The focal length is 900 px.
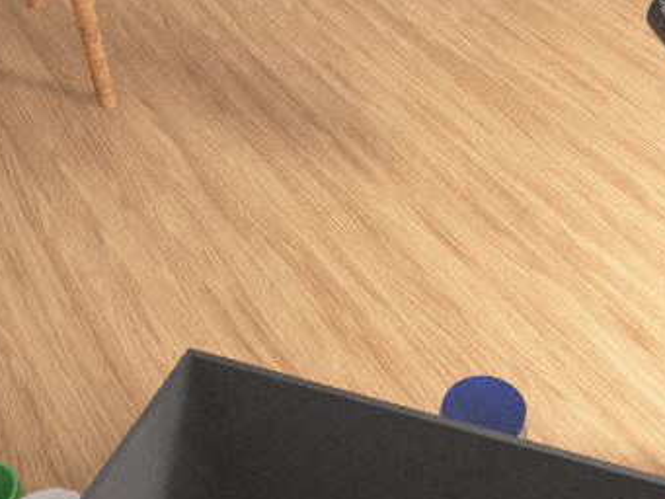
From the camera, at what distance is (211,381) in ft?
2.448

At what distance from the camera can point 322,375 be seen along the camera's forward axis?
1000mm

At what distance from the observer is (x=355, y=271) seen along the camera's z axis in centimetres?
112.5

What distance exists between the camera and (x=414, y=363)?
100.5 centimetres

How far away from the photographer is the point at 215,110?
4.651 ft

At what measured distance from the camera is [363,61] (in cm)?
151.6
